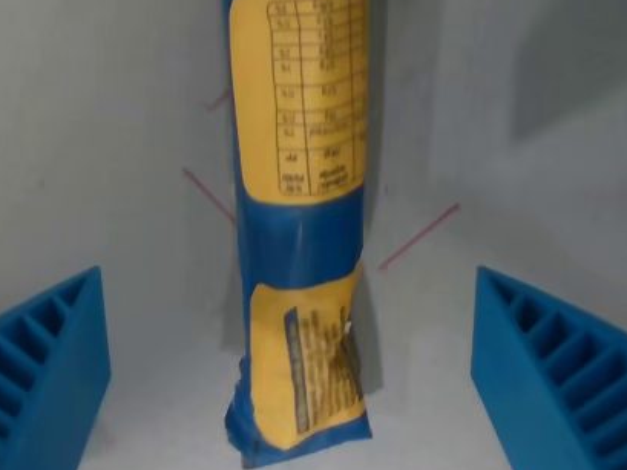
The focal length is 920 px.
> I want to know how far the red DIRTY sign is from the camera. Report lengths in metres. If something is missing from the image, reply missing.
missing
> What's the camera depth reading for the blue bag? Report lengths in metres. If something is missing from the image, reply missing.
0.221 meters
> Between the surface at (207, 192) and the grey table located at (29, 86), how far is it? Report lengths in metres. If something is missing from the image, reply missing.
0.053 meters
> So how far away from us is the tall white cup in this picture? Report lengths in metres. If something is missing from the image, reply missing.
missing
